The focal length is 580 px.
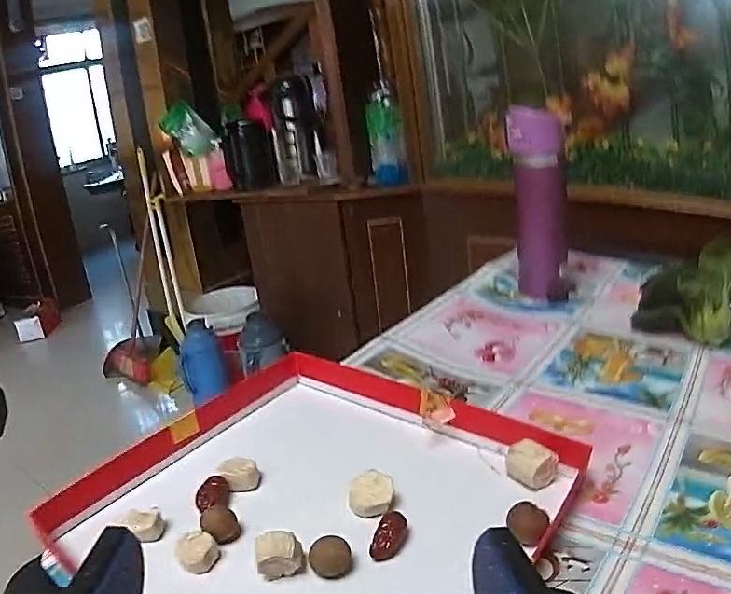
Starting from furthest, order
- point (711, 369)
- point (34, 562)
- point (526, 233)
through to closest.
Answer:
point (526, 233) > point (711, 369) > point (34, 562)

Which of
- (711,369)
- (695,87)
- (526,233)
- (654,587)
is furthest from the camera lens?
(695,87)

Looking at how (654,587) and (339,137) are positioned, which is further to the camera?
(339,137)

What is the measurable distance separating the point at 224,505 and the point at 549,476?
0.682 ft

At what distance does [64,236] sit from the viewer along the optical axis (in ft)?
11.282

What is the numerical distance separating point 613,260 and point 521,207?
21.7 cm

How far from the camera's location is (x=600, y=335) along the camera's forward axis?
56.4 centimetres

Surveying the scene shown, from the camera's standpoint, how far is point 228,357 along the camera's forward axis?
6.332 feet

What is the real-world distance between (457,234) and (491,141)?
29.2cm

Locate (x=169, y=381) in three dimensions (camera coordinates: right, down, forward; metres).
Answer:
(-0.803, 0.338, 2.238)

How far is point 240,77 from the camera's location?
2.263 m

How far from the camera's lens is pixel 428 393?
41.0cm

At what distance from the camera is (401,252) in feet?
5.699

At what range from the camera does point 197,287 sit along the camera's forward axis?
2291 millimetres

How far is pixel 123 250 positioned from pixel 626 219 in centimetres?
395.1

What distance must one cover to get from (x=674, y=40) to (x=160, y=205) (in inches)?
73.69

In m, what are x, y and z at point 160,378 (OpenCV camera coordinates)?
(-0.845, 0.324, 2.253)

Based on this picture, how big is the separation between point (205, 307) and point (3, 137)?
2.324 meters

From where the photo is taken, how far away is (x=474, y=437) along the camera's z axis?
1.307ft

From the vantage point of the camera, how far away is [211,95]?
221.6 centimetres

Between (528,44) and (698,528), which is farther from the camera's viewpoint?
(528,44)

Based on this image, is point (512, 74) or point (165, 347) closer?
point (512, 74)

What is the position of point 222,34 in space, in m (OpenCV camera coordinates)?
(-0.566, -1.121, 2.190)
